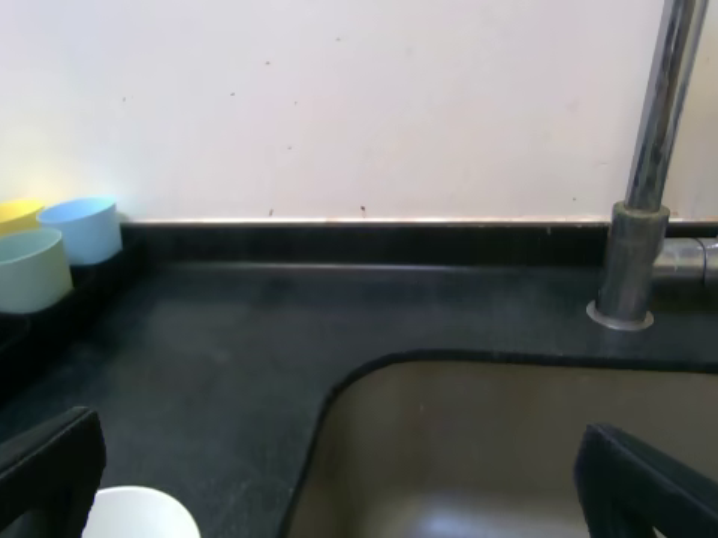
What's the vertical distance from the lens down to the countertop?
Roughly 23.1 cm

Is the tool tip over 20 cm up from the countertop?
Nope

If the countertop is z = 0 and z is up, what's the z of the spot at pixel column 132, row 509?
Roughly 7.1 cm

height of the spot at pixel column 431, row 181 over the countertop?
Roughly 7.9 cm

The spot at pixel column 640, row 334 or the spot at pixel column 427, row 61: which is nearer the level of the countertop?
The spot at pixel column 640, row 334

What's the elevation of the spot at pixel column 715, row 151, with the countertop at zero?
Roughly 10.1 cm

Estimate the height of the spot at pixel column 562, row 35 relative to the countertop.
Roughly 20.5 cm

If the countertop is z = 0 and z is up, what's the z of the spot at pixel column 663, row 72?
Roughly 18.4 cm

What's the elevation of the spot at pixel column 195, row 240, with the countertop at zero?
Roughly 2.5 cm

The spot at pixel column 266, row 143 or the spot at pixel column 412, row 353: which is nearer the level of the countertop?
The spot at pixel column 412, row 353

